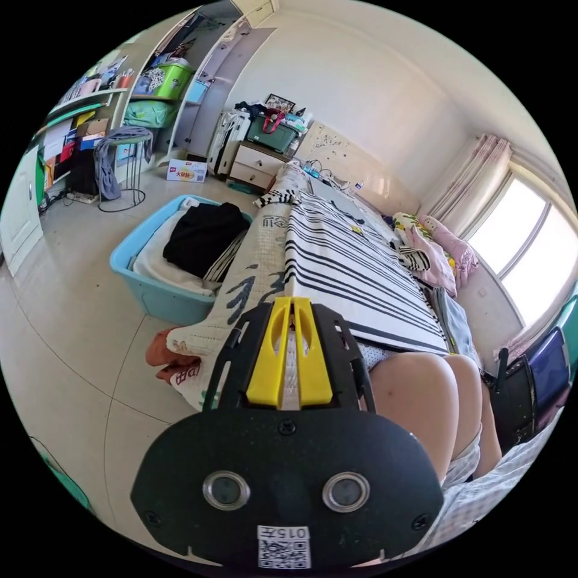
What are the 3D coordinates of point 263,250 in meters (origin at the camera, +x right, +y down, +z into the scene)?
(-0.047, -0.076, 0.282)

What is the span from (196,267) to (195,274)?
0.079 ft

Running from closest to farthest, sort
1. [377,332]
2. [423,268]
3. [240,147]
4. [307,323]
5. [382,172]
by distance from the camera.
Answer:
[307,323] < [377,332] < [423,268] < [240,147] < [382,172]

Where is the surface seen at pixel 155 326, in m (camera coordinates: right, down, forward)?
(-0.501, 0.116, 0.499)

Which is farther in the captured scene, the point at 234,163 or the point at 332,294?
the point at 234,163

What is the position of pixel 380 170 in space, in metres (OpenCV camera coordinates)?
(1.138, -1.575, 1.601)

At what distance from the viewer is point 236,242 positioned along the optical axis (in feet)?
1.836

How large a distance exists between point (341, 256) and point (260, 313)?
1.013 ft

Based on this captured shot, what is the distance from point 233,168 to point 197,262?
1434 millimetres

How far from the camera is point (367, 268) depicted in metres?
0.396

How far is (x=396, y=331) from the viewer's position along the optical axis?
266 mm

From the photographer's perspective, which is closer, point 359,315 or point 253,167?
point 359,315

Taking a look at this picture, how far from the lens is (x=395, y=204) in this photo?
1875 millimetres

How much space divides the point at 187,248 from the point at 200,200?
0.345 meters

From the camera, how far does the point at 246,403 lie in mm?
62

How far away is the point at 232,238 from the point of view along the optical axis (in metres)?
0.562

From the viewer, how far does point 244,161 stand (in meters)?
1.272

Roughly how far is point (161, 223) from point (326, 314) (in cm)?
73.0

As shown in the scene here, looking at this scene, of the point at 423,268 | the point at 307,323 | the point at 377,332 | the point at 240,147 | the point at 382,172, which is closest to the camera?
the point at 307,323

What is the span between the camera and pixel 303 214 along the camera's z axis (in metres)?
0.455

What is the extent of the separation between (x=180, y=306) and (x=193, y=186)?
1.343 m

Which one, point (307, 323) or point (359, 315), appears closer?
point (307, 323)

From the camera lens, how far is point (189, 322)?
49.1 cm
